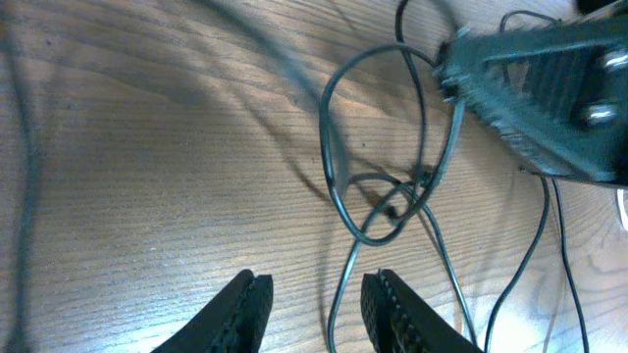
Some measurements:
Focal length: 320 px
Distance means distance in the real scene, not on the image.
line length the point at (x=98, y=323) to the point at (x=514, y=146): 21.5cm
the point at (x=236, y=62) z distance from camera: 21.3cm
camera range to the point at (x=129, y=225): 16.6cm
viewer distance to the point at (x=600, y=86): 12.0cm
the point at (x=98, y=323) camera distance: 15.3cm
